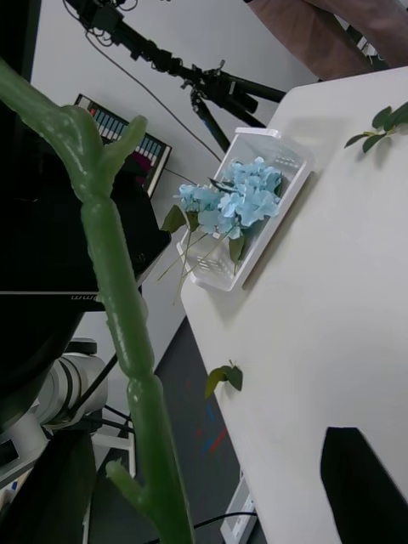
What distance is pixel (277, 521) from the camera at?
A: 47 cm
B: 215 cm
C: 101 cm
A
camera to pixel (161, 355) distance pls
A: 309 cm
B: 578 cm
C: 1084 cm
A
Given pixel (301, 73) and pixel (291, 407), return the one closer to the camera.
A: pixel (301, 73)
B: pixel (291, 407)
B
Looking at this photo, what's the depth of pixel (92, 2)?
A: 87 cm
B: 46 cm
A
Measure the straight-line distance from pixel (248, 348) to pixel (161, 355).
A: 252 cm
B: 440 cm
A
What's the distance to pixel (248, 348) from the camera position?
A: 8 cm
B: 69 cm
C: 16 cm
D: 33 cm
B
For this image, determine the depth of pixel (188, 341).
A: 562 cm
B: 277 cm
B
